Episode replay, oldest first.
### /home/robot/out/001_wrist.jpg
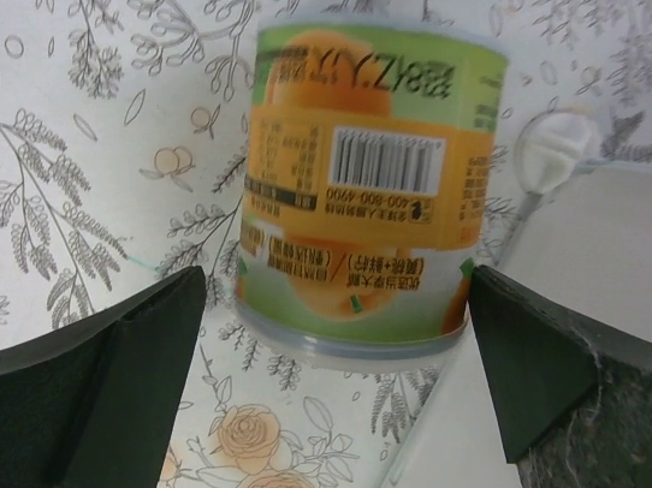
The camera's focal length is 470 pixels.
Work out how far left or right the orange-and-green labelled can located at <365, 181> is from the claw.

Right by 0.7 cm.

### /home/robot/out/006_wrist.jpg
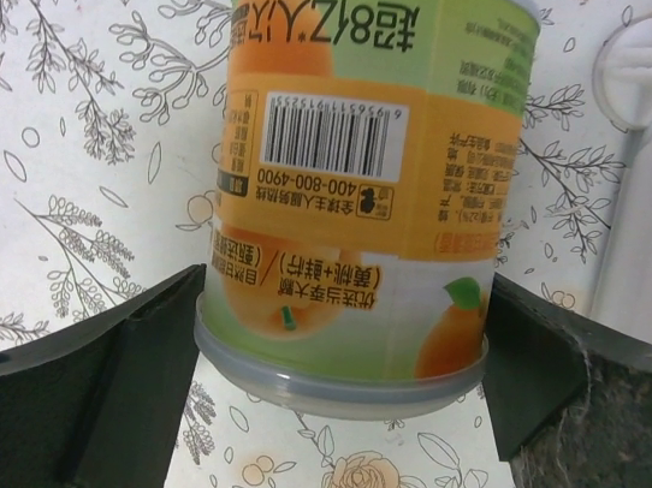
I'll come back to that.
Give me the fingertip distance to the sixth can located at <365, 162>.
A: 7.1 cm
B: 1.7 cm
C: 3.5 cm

A

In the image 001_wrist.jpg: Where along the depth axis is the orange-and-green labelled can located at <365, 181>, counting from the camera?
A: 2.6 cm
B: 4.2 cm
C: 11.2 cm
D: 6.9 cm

C

